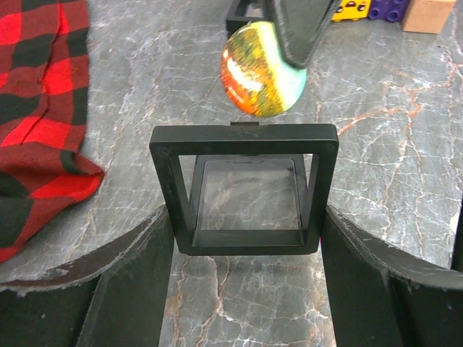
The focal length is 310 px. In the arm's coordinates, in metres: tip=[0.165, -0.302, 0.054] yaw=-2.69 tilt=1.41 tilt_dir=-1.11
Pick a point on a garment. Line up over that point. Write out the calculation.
Garment: pixel (18, 175)
Spot straight below the gripper: (250, 213)
Error right in the picture ≈ -0.149 m
Error up in the picture ≈ 0.040 m
Picture right, in the arm's axes = (cos(yaw), sin(yaw)) = (cos(-2.69), sin(-2.69)) = (-0.900, -0.436)
Picture up, in the arm's axes = (-sin(yaw), cos(yaw)) = (0.436, -0.900)
Move = error right · picture right + error up · picture up = -0.149 · (-0.900, -0.436) + 0.040 · (0.436, -0.900) = (0.152, 0.029) m
New position = tip + move = (0.165, -0.302) + (0.152, 0.029) = (0.317, -0.273) m
Length of the move = √(0.152² + 0.029²) = 0.155 m
Already lined up (within 0.02 m)? 0.155 ≥ 0.02, so no
